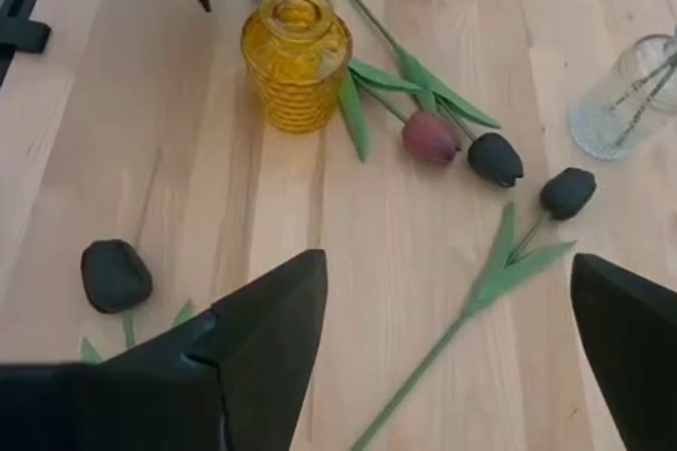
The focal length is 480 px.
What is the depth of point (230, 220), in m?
0.329
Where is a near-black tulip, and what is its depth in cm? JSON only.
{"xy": [492, 156], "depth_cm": 36.0}
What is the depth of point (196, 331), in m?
0.066
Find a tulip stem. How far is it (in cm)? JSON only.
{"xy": [381, 100], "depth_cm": 39.3}
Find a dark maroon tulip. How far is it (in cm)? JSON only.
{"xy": [430, 134], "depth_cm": 36.0}
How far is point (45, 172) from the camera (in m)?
0.316
